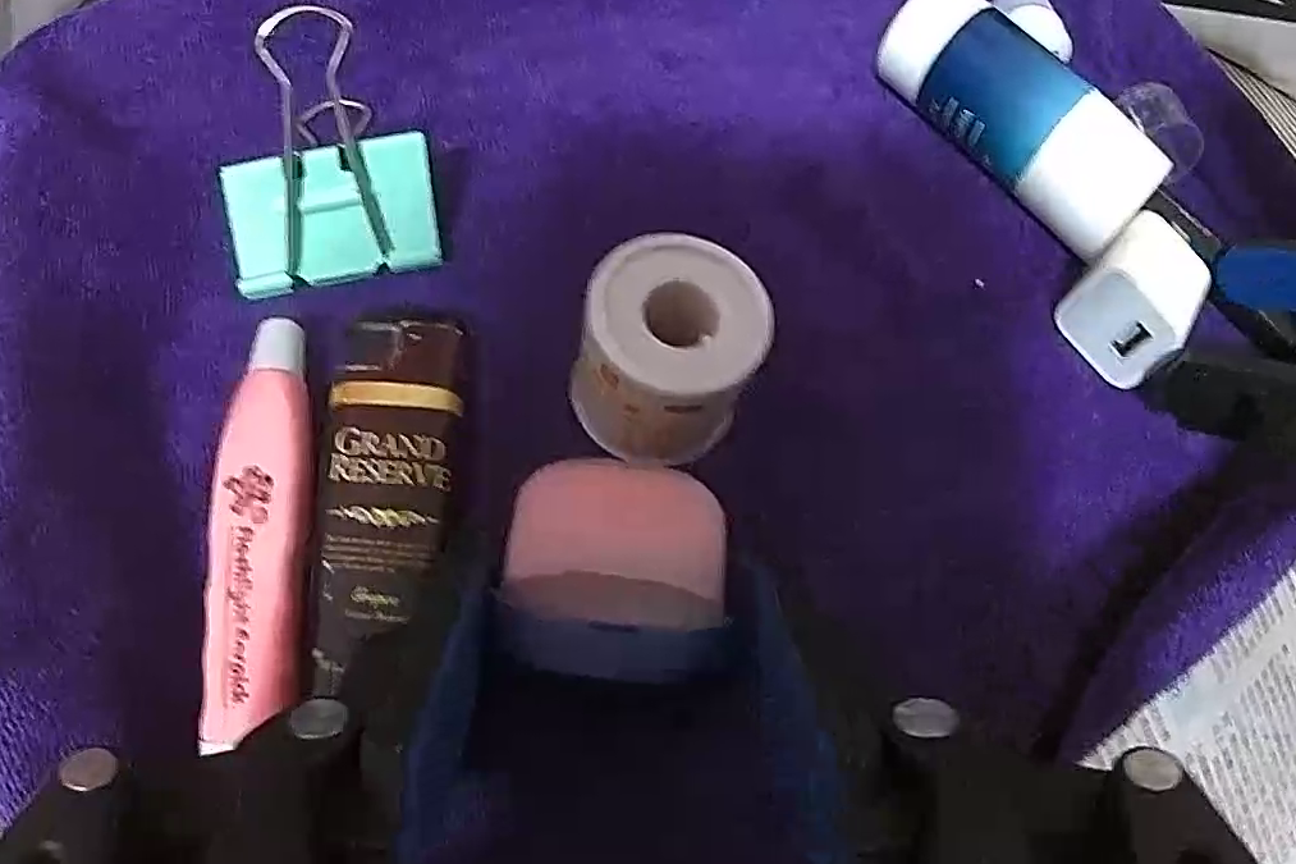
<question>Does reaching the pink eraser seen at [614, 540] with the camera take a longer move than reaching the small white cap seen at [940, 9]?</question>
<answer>no</answer>
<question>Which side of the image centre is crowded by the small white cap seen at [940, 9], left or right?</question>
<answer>right</answer>
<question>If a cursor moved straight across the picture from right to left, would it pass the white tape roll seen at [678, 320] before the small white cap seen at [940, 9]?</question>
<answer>no</answer>
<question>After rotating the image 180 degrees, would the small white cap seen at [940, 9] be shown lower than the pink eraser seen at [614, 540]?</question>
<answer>yes</answer>
